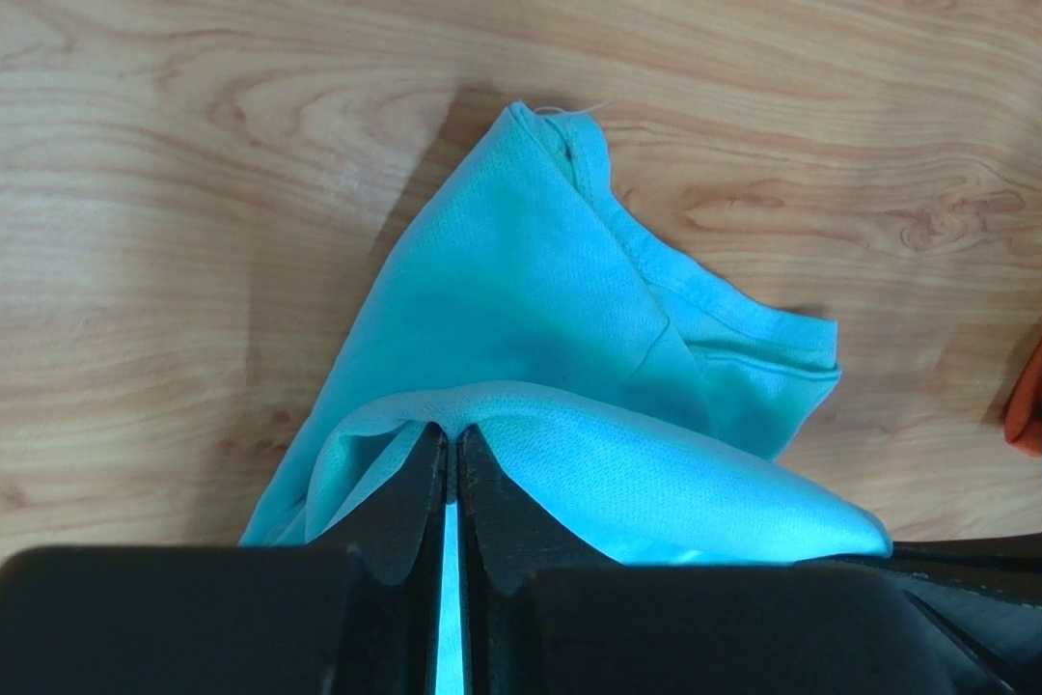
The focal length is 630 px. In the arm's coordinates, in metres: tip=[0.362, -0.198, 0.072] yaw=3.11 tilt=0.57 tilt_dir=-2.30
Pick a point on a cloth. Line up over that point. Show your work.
Cloth: pixel (1036, 397)
Spot straight below the gripper: (391, 348)
Offset right in the image ≈ 0.402 m
Offset up in the image ≈ -0.102 m
Image right, in the arm's axes = (cos(yaw), sin(yaw)) = (cos(3.11), sin(3.11)) = (-1.000, 0.032)
Image up, in the arm's axes = (-sin(yaw), cos(yaw)) = (-0.032, -1.000)
Move = offset right * image right + offset up * image up = 0.402 * (-1.000, 0.032) + (-0.102) * (-0.032, -1.000) = (-0.399, 0.115) m
New position = tip + move = (0.362, -0.198) + (-0.399, 0.115) = (-0.037, -0.083) m
Distance to move = sqrt((-0.399)^2 + 0.115^2) = 0.415 m
Already lined up (within 0.02 m)? 0.415 >= 0.02, so no
